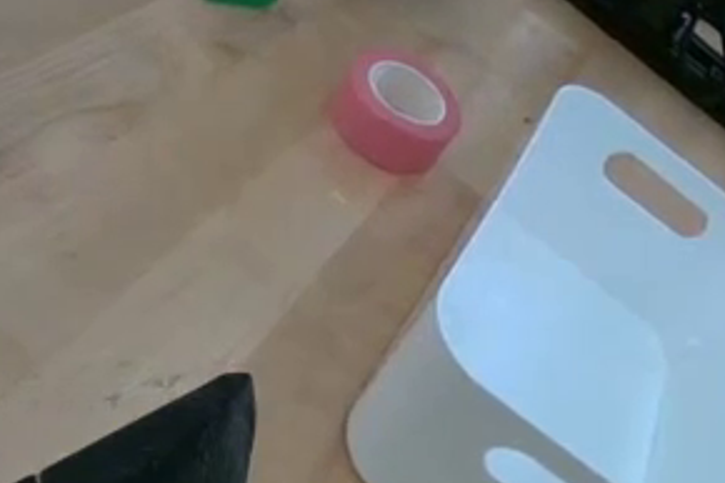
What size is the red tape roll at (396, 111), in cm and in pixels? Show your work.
Real size ≈ 5.6 cm
Opposite edges: (347, 88), (452, 140)
Size in pixels = sqrt((452 - 347)^2 + (140 - 88)^2) = 117 px
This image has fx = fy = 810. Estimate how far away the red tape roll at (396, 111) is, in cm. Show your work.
Depth = focal length * real size / size in pixels = 810 * 5.6 / 117 = 38.8 cm
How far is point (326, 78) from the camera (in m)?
0.408
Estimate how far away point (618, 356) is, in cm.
39.3
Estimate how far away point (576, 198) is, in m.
0.393
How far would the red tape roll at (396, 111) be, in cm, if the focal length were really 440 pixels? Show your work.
Depth = focal length * real size / size in pixels = 440 * 5.6 / 117 = 21.1 cm
